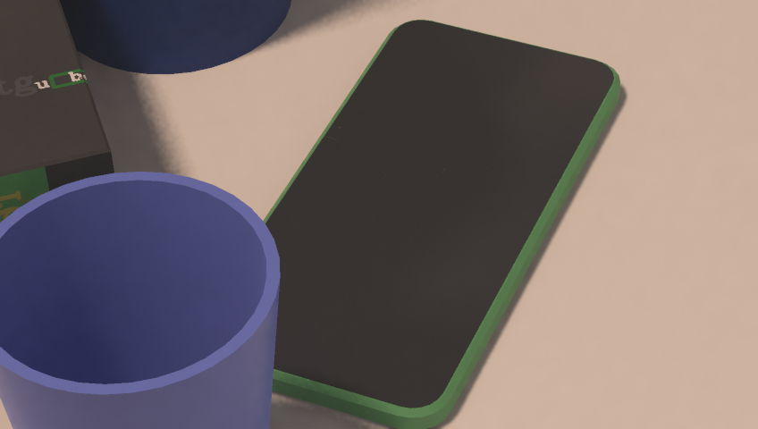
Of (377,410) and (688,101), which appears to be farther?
(688,101)

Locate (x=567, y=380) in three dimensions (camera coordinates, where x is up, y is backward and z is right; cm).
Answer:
(-4.4, -59.8, 5.0)

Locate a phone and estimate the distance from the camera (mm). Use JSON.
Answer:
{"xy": [425, 215], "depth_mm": 635}

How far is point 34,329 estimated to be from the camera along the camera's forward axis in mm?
534

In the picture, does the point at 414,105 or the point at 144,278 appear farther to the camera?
the point at 414,105

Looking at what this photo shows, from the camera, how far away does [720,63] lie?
2.271 ft

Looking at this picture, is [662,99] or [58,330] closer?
[58,330]

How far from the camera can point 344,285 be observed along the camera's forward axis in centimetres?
61.6

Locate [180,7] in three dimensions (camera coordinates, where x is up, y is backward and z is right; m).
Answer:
(0.062, -0.681, -0.060)

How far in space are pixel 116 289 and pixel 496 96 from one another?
16.9cm

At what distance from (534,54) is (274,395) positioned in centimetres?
15.0

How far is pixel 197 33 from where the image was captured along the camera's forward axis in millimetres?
689

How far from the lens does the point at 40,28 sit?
0.575m

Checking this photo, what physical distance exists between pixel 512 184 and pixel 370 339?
7.2 centimetres

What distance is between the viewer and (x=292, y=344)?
0.600m

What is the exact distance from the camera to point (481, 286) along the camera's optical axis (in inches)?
24.15

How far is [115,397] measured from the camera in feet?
1.571

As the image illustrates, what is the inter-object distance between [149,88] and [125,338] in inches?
6.11
